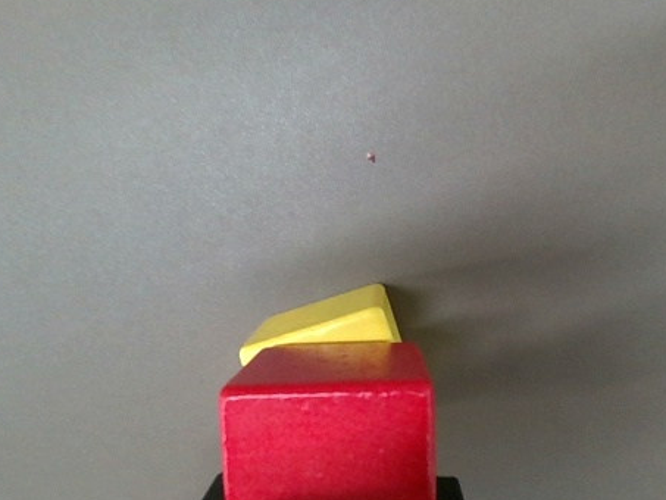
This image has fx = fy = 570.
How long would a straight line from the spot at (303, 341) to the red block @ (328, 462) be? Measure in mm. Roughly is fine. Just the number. 62
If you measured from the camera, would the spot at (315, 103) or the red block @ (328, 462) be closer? red block @ (328, 462)
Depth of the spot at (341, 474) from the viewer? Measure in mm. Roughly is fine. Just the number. 128
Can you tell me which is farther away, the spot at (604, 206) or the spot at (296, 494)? spot at (604, 206)
